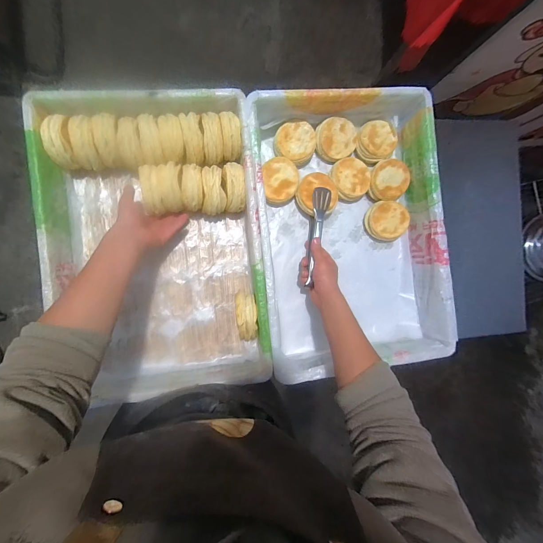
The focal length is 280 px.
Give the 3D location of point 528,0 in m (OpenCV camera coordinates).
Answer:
(0.489, -0.517, 0.543)

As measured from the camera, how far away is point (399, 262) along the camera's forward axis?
2.442ft

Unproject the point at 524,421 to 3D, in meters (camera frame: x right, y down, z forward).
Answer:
(1.607, 0.951, 1.844)

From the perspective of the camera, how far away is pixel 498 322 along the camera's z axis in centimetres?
86.4

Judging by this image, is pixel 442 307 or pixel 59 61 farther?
pixel 59 61

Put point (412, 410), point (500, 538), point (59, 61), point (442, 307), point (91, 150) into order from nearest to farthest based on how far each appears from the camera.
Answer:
point (412, 410) < point (91, 150) < point (442, 307) < point (59, 61) < point (500, 538)

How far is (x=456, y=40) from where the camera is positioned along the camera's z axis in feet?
3.366

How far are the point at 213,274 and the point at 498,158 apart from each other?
868 millimetres

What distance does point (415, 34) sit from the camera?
118.1 cm

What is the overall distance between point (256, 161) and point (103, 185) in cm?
35.5

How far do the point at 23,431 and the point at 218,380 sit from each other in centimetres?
33.0

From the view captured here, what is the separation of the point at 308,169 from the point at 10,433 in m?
0.683

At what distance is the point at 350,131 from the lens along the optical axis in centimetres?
67.4

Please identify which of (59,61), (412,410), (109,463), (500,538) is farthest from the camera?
(500,538)

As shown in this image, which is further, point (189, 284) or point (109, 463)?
point (189, 284)

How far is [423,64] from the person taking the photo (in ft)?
3.873

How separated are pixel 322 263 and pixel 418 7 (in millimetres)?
1295

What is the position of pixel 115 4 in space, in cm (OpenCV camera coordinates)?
(-78.1, -133.7, 137.7)

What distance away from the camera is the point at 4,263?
142.7 centimetres

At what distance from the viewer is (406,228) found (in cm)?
70.4

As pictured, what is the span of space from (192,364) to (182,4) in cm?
178.9

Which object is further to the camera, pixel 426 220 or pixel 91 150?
pixel 426 220

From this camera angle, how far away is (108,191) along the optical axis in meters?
0.625
